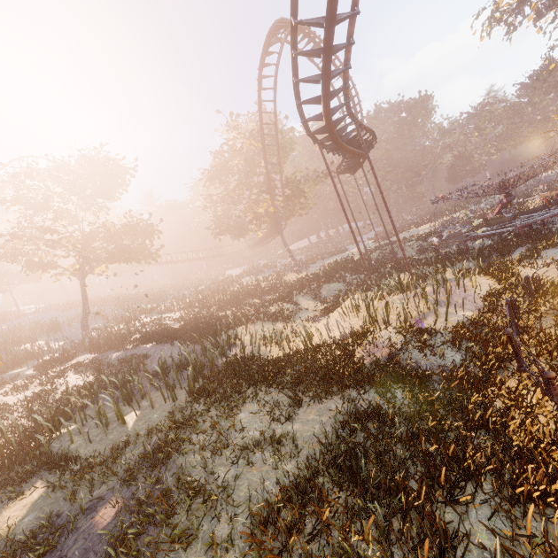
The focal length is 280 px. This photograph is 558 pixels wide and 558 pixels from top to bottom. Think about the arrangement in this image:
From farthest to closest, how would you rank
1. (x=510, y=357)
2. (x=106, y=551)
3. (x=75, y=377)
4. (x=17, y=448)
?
(x=75, y=377) → (x=17, y=448) → (x=510, y=357) → (x=106, y=551)

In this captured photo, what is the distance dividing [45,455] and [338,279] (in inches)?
807

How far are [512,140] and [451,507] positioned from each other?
8542 centimetres

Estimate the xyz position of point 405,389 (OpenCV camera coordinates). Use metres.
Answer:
(3.26, 2.86, 7.31)

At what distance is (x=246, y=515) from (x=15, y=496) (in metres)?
6.41

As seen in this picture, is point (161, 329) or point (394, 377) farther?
point (161, 329)

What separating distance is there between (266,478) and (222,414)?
278cm

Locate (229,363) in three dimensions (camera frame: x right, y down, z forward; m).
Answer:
(-1.96, 3.38, 11.25)

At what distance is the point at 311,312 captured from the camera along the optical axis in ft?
67.1

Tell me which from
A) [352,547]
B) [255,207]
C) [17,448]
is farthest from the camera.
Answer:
[255,207]

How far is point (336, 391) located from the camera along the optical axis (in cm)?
826

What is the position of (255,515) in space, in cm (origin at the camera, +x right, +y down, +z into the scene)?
(-36, 363, 430)

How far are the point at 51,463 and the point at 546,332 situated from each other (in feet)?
47.8

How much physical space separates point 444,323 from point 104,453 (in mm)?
11618

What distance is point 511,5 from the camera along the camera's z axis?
113ft

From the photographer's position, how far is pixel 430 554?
11.2 ft

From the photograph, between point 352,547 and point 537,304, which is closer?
point 352,547

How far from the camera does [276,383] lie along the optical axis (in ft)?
32.0

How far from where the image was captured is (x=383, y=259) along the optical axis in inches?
1184

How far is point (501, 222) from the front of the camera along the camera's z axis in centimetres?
2210

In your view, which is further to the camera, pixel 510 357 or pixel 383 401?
pixel 510 357

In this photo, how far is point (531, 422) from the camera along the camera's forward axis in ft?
18.8

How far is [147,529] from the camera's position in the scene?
469cm
